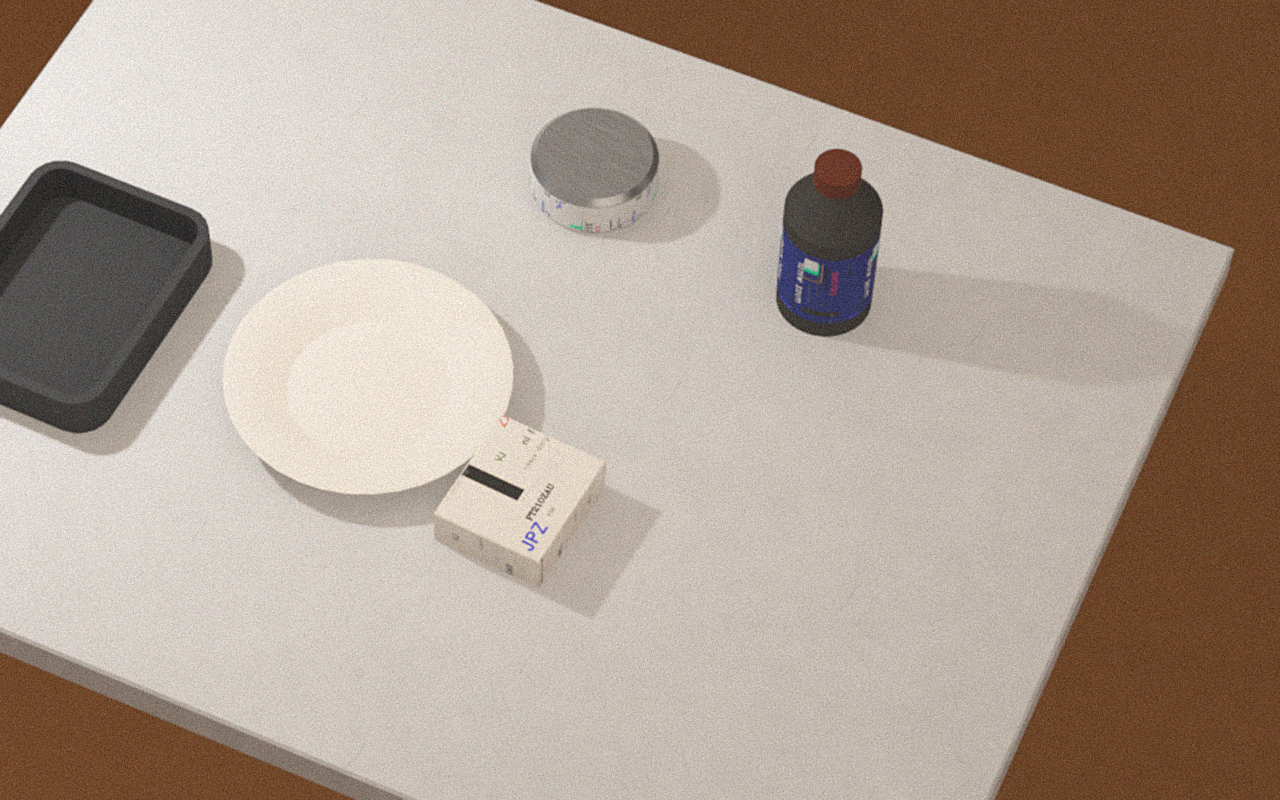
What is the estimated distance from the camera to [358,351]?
7.426 feet

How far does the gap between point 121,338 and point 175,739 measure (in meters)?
0.972

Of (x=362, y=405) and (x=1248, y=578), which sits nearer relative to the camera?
(x=362, y=405)

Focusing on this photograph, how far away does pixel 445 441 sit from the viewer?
87.25 inches

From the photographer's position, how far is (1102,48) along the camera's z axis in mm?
3674

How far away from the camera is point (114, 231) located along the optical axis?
2.316 meters

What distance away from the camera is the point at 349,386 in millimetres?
2247

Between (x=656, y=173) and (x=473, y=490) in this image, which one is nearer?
(x=473, y=490)

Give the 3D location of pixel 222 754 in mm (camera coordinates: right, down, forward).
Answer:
(-374, 317, 3164)

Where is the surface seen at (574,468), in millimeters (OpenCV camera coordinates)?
(-41, 42, 2184)

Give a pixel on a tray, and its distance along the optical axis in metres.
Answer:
(89,290), 2.288 metres

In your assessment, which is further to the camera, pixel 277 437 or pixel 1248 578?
pixel 1248 578

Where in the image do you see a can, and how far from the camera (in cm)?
(594, 170), 231.5 cm

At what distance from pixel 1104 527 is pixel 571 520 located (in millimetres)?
334

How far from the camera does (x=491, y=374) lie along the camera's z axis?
224.2 centimetres

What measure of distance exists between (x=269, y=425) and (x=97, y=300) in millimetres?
157

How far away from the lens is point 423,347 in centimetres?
226.6

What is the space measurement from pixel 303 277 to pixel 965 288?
16.97 inches

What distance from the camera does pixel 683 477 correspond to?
2.218 meters
